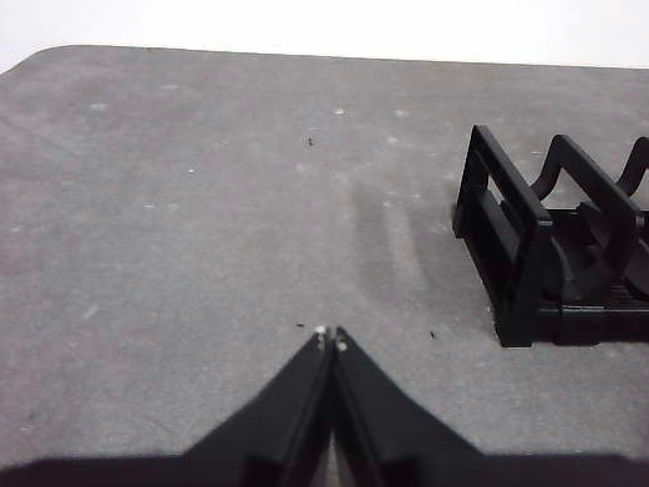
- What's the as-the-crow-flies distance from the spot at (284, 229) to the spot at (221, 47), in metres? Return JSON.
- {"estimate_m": 0.440}
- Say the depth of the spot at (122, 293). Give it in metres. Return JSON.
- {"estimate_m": 0.326}
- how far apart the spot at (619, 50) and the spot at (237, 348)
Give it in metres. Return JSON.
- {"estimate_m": 0.688}
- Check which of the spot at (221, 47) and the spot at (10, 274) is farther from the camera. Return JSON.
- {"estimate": "spot at (221, 47)"}
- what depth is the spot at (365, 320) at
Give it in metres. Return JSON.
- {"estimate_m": 0.316}
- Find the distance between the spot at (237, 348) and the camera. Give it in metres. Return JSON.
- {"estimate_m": 0.295}
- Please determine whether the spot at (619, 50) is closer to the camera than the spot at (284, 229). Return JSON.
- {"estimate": false}
